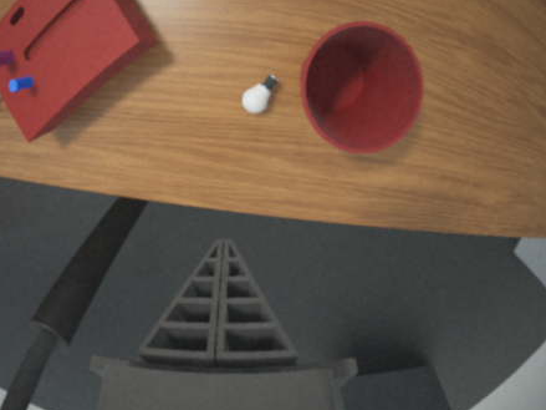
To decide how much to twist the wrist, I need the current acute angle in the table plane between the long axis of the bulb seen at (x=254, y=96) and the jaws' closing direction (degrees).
50
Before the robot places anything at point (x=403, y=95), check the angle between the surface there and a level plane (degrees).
80
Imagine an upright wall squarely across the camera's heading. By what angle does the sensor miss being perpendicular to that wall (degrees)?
30
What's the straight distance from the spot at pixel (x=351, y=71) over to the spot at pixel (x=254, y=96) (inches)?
3.5
